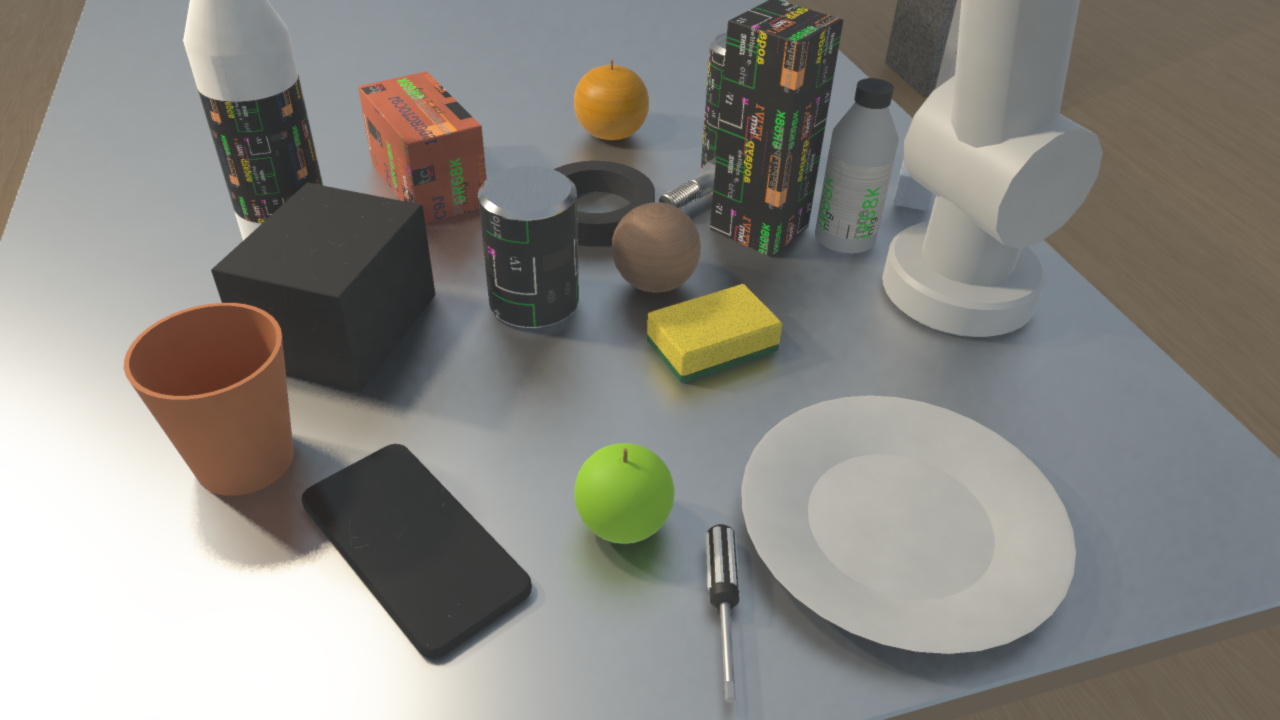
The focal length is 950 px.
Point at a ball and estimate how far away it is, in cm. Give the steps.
Position in the image: (656, 247)
Opposite edges: (656, 202), (656, 292)
Size in pixels = 292 − 202 = 90 px
Real size ≈ 7.2 cm
Distance = focal length × real size ÷ size in pixels = 950 × 7.2 ÷ 90 = 76.0 cm
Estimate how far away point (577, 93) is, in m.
0.966
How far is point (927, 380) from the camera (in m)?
0.727
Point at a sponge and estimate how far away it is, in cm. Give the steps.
Position in the image: (713, 332)
Opposite edges: (656, 351), (771, 312)
Size in pixels = √((771 − 656)² + (351 − 312)²) = 121 px
Real size ≈ 9.4 cm
Distance = focal length × real size ÷ size in pixels = 950 × 9.4 ÷ 121 = 73.8 cm
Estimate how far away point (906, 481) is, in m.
0.644
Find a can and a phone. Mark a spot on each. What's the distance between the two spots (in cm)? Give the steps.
Can: pixel (530, 245), depth ≈ 70.4 cm
Phone: pixel (416, 549), depth ≈ 58.6 cm
Offset across the image ≈ 21.0 cm
Depth offset = 70.4 − 58.6 = 11.8 cm
Straight-line distance = √(offset across the image² + depth offset²) = √(21.0² + 11.8²) = 24.1 cm
